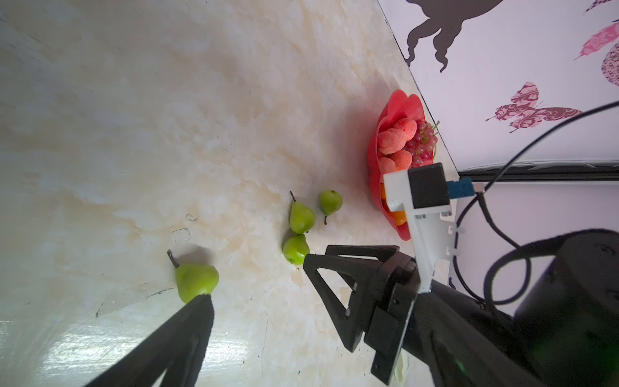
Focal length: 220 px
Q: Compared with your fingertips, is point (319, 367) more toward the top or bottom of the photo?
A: Bottom.
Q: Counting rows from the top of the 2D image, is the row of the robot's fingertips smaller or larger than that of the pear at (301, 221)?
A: Larger.
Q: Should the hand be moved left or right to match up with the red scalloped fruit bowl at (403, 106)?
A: Right.
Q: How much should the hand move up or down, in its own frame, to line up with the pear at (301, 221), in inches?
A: Down by 2.4 in.
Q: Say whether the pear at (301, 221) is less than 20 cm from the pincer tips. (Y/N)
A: Y.
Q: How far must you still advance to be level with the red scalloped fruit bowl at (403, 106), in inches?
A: 14.5 in.
